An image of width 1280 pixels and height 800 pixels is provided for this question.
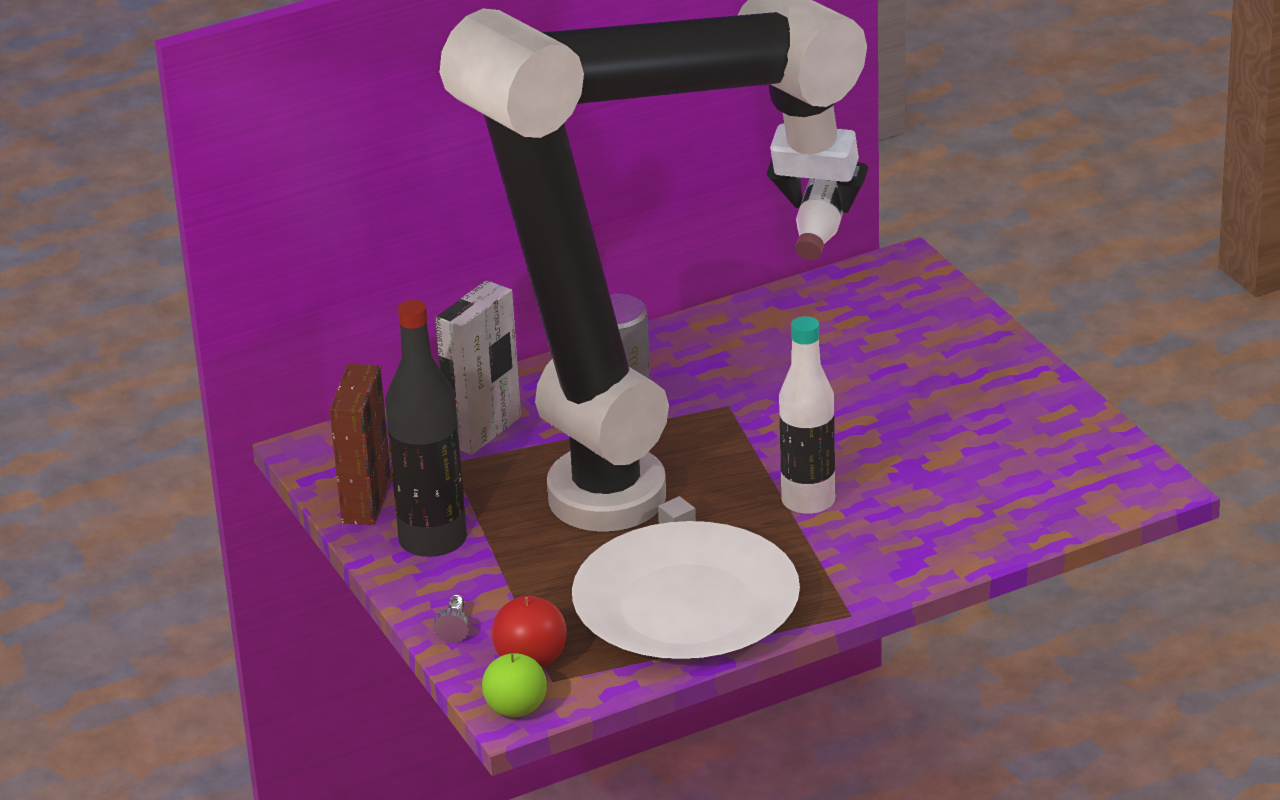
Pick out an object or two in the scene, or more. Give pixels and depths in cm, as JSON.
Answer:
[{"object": "bolt", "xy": [452, 621], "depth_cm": 386.2}]

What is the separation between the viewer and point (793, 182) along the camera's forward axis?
160.98 inches

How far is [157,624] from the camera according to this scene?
5192 mm

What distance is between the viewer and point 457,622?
3.862m

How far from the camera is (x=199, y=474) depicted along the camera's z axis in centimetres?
549.8

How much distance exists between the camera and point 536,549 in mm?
4011

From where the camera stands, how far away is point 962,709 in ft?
16.271

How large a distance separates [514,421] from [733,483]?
0.286 m

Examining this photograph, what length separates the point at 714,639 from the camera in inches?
151.86

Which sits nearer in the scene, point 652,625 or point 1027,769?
point 652,625

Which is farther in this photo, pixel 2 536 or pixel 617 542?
pixel 2 536

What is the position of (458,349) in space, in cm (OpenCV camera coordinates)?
(-20.4, -5.7, 409.2)

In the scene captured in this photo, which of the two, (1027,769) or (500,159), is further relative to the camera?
(1027,769)

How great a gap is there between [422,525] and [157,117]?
258.2 centimetres

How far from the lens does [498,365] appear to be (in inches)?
163.60

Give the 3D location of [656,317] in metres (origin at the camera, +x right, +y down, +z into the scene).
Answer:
(0.021, -0.103, 4.552)

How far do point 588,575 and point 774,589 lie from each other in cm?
20.1

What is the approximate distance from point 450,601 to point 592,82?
58.8cm
